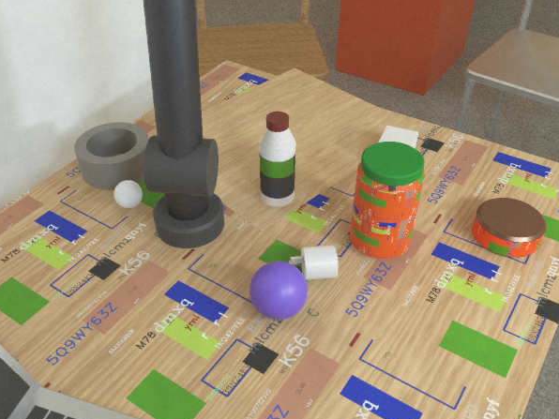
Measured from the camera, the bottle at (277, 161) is 77.4 cm away.
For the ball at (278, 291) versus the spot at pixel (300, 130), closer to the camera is the ball at (278, 291).
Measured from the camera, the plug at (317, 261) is 69.9 cm away.
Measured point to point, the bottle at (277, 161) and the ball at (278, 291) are 20.9 cm apart.
